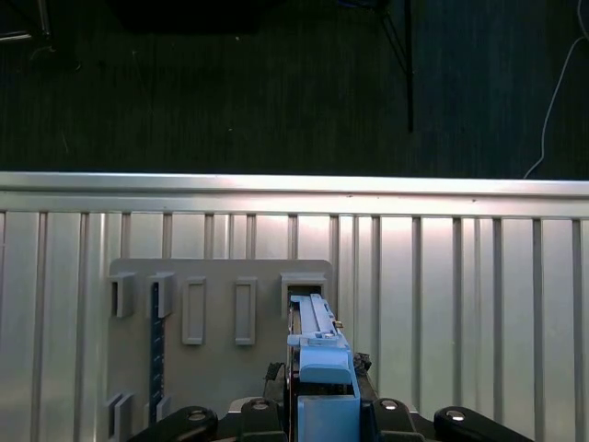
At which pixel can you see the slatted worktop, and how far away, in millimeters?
[479, 277], 350 millimeters

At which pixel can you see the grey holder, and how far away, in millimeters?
(216, 369), 330 millimeters

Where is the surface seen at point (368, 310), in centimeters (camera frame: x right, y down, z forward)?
(7.0, 8.1, 34.6)

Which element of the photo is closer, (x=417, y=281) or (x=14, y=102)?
(x=417, y=281)

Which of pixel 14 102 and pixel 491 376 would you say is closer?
pixel 491 376

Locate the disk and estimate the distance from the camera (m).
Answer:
(317,354), 0.134 m

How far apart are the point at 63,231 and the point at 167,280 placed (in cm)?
11.7

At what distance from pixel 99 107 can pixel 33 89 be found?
223 mm

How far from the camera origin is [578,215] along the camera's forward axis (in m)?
0.354

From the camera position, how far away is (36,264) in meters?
0.340

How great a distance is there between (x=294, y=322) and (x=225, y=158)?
3.373ft

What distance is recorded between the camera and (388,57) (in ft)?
3.931

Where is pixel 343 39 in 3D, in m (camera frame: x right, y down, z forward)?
(0.162, -0.616, 1.197)

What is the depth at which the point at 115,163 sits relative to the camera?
3.835 ft

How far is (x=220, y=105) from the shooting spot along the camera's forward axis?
1181mm

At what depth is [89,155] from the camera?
3.834 ft

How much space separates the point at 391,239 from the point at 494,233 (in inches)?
4.09

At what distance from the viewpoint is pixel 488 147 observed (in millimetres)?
1197

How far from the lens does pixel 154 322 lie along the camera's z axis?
0.311 meters

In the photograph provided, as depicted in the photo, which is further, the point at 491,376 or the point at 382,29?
the point at 382,29
